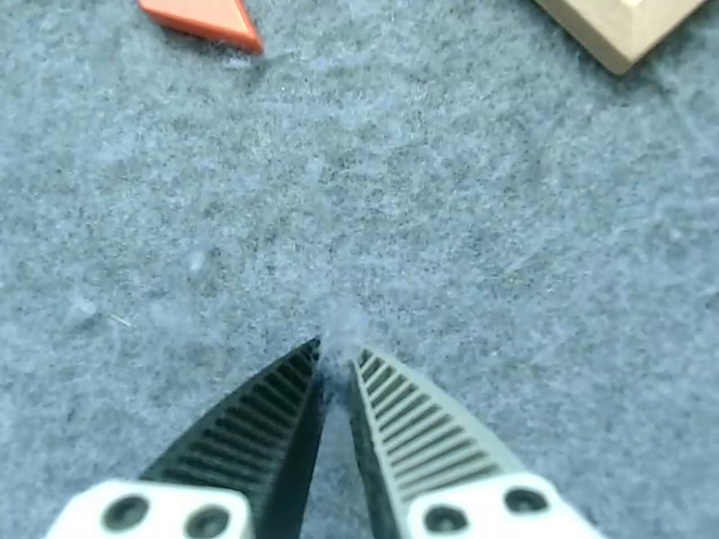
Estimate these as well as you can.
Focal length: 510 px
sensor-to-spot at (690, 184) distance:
12.5 cm.
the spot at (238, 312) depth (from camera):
13.7 cm.
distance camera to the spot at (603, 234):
12.7 cm.
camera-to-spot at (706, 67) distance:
12.6 cm.
